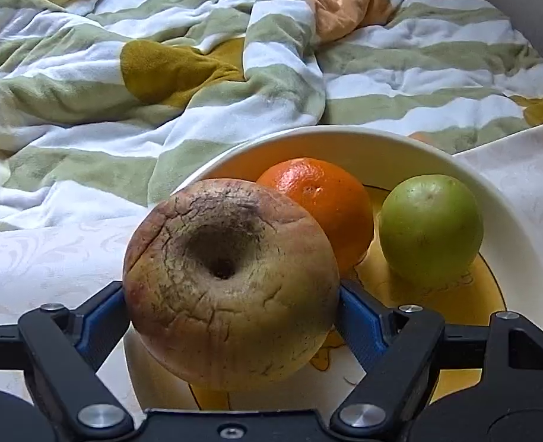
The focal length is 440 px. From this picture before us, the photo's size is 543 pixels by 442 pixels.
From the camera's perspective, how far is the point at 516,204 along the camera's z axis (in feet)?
0.831

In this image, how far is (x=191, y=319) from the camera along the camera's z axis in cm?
11.5

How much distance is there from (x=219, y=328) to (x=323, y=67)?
0.596 meters

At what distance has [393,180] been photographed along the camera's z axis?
23.4 cm

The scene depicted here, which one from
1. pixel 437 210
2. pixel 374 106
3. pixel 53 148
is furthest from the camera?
pixel 374 106

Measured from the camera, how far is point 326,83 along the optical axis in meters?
0.625

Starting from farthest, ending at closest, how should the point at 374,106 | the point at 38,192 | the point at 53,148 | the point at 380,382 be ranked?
the point at 374,106 > the point at 53,148 > the point at 38,192 > the point at 380,382

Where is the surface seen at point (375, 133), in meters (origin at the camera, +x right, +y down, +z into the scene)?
(0.056, -0.046, 0.229)

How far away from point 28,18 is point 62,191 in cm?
38.5

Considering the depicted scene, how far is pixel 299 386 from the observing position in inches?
7.02

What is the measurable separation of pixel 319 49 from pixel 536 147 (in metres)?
0.440

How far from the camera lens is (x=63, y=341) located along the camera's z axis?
83mm

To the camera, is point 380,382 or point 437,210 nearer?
point 380,382

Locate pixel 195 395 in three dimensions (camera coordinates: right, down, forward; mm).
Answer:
(-28, 68, 161)

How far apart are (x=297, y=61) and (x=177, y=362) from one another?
49.4 cm

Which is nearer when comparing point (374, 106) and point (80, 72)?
point (80, 72)

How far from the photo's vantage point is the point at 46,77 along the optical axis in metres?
0.517

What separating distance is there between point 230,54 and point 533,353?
0.598 metres

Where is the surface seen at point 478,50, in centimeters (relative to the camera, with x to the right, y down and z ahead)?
(36.7, -28.7, 67.2)

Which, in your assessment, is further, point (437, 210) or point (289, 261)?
point (437, 210)

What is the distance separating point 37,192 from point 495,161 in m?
0.456

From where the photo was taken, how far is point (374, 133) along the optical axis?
0.753 feet

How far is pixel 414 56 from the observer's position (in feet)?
2.197
